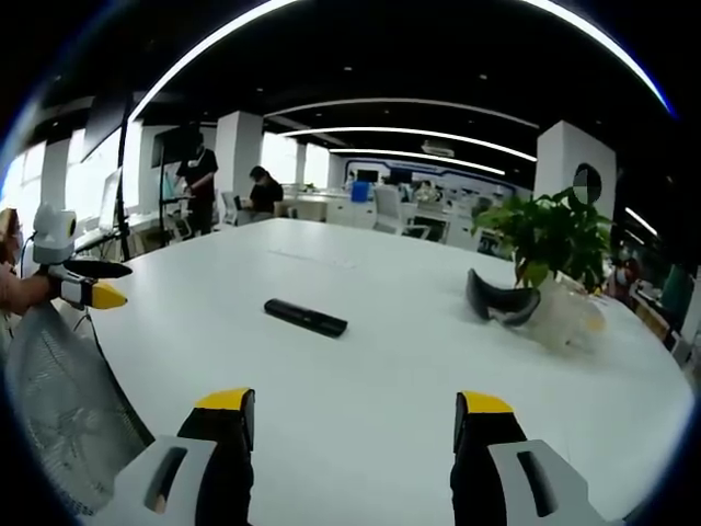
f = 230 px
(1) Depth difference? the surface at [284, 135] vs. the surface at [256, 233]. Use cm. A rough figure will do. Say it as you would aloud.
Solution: three hundred thirty-nine centimetres
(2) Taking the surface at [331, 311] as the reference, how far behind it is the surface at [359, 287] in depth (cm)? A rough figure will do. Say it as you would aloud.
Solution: eleven centimetres
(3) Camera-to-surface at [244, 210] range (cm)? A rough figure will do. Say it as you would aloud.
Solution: two hundred fifty-three centimetres
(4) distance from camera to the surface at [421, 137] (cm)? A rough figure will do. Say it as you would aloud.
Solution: four hundred sixty-one centimetres
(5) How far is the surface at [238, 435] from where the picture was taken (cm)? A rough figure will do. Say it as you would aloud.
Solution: seven centimetres
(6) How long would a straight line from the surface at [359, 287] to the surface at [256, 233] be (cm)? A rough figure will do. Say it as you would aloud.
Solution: sixty-two centimetres
